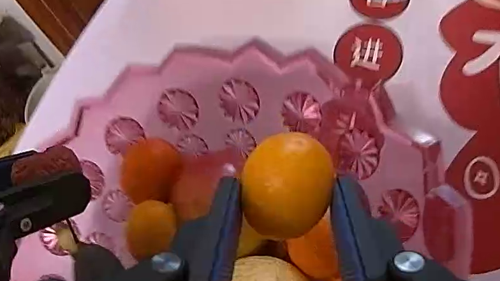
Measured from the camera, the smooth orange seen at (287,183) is 11.1 cm away.
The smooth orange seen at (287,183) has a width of 2.9 cm.
